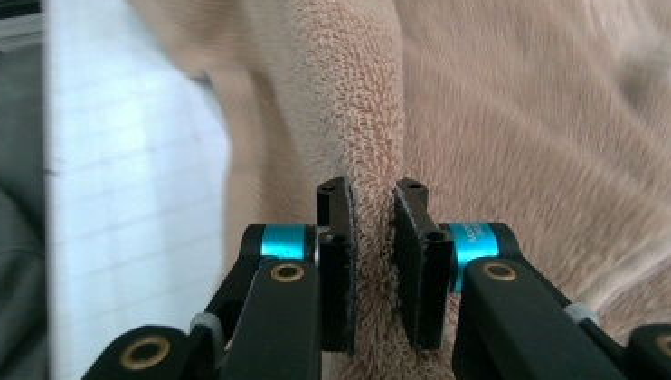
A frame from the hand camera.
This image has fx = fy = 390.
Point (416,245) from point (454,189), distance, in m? 0.104 m.
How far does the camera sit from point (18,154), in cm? 29.3 cm.
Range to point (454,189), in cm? 17.8 cm.
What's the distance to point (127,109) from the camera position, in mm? 214 mm.
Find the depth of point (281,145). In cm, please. 18.5 cm.
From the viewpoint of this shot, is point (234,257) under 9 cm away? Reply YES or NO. NO.
